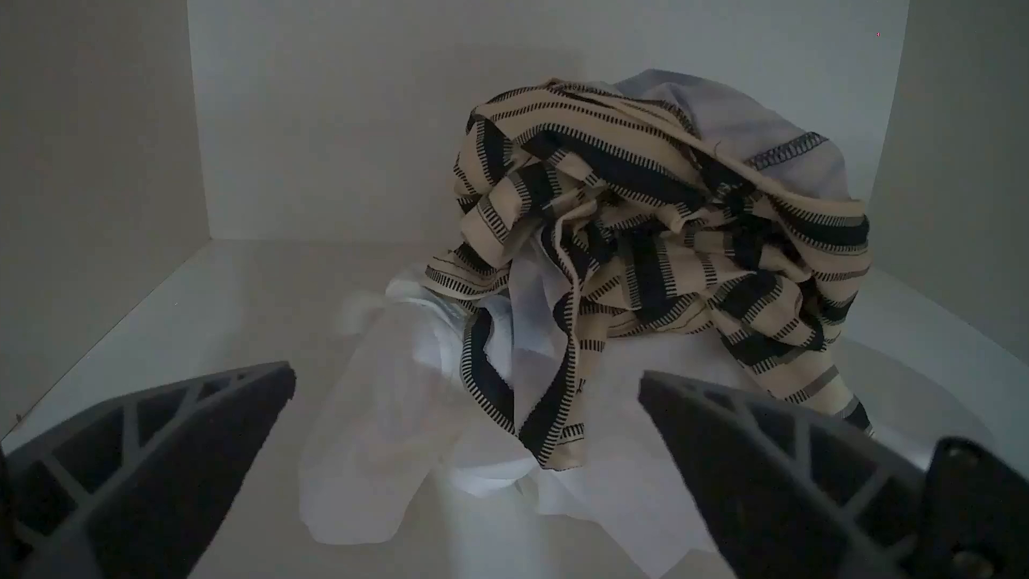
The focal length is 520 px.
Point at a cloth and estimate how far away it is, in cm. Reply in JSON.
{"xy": [654, 231], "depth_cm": 25.1}
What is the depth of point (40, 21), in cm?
34.6
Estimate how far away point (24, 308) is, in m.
0.348
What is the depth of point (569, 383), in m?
0.210
